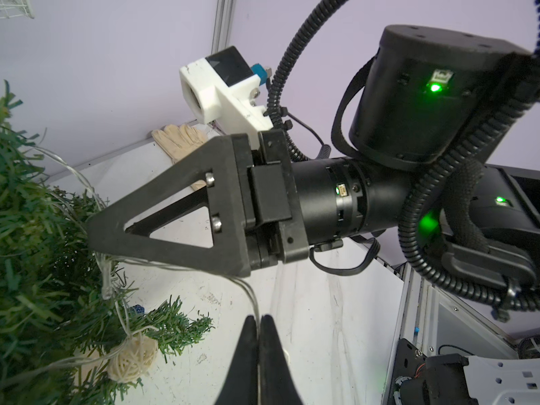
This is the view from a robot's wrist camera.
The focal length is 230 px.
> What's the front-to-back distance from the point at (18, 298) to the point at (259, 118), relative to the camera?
2.1 inches
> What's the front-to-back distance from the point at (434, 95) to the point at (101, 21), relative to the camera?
10.5 inches
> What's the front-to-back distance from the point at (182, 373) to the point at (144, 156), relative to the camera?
8.5 inches
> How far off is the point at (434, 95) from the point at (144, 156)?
23.1 inches
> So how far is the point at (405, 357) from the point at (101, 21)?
31.7 inches
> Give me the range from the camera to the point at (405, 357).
18.2 inches
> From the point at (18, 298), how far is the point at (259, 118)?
6.4 inches
